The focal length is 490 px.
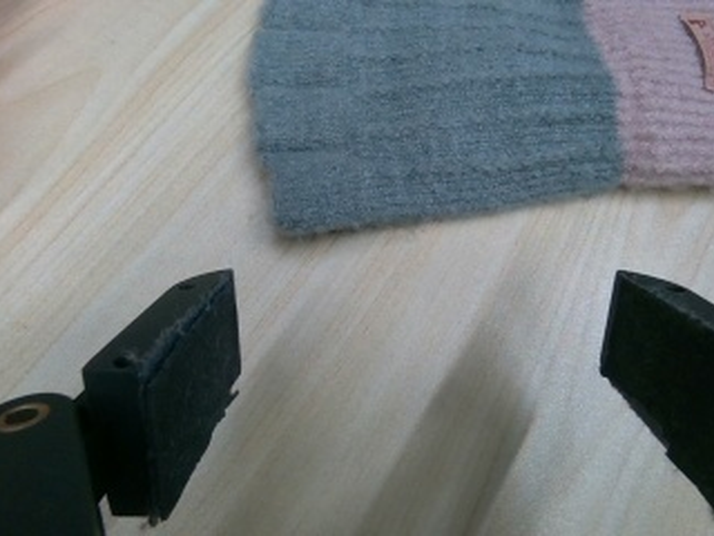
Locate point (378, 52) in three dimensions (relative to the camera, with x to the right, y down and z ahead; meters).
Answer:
(0.006, -0.064, 0.144)

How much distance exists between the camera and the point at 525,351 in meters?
0.123

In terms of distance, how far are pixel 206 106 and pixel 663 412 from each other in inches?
5.37

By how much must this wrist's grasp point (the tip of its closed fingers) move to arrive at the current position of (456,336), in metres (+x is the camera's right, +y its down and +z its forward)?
(0.011, 0.010, 0.011)

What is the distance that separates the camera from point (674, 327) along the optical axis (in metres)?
0.075

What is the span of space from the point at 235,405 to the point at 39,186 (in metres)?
0.079

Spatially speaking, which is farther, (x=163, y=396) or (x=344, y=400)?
(x=344, y=400)

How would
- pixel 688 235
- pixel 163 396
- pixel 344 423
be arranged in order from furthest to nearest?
1. pixel 688 235
2. pixel 344 423
3. pixel 163 396

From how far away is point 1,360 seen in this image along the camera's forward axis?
0.116m

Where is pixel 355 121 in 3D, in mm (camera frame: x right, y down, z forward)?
(0, -41, 135)

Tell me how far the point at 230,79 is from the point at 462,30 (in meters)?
0.072

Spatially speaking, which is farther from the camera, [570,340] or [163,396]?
[570,340]

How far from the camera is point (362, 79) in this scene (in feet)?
0.461

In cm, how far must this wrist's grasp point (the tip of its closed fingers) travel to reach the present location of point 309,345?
3.0

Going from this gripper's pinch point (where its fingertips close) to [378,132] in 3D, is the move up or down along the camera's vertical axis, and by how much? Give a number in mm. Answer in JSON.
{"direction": "up", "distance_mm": 45}

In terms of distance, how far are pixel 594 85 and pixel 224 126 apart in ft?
0.351

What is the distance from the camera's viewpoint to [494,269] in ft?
0.430

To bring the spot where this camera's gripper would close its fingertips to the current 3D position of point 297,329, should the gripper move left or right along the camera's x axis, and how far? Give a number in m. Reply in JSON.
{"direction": "left", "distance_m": 0.030}

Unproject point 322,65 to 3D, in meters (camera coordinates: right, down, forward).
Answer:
(-0.010, -0.059, 0.143)

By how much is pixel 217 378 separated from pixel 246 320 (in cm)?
3.9

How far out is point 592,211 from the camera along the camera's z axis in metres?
0.140

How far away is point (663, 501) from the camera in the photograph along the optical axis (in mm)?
113

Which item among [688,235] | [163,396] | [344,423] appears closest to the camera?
[163,396]

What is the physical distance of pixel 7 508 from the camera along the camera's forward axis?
48 millimetres

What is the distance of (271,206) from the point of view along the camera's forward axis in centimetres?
13.4
